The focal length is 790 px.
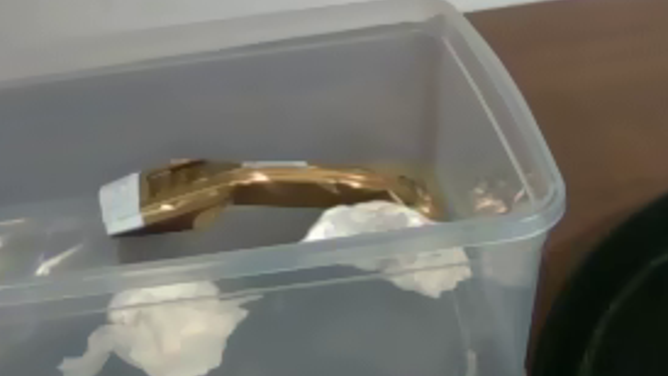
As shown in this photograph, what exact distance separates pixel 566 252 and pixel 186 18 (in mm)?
351

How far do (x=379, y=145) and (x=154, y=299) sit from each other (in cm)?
20.3

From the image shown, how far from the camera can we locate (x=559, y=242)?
1.273ft

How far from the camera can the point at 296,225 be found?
1.265 feet

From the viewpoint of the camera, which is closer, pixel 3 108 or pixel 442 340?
pixel 442 340

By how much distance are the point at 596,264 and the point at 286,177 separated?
143 millimetres

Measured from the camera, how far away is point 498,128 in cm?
29.9

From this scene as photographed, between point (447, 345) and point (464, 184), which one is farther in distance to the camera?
point (464, 184)

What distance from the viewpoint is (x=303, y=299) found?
9.44 inches

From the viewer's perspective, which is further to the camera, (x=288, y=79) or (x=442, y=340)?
(x=288, y=79)

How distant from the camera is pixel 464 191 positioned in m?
0.368

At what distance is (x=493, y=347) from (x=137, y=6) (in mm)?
424

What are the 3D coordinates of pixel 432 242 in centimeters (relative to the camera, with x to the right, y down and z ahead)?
(2.8, 1.6, 23.1)

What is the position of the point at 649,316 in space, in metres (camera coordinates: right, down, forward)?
(0.131, 0.053, 0.338)

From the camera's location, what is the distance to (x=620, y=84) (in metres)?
0.513

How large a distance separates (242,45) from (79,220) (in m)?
0.126

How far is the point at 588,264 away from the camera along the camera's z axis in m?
0.345

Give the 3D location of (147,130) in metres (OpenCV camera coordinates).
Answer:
(-0.096, -0.029, 0.400)

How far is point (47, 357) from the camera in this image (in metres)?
0.246

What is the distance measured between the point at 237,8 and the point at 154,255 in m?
0.277

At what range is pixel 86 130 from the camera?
15.64 inches
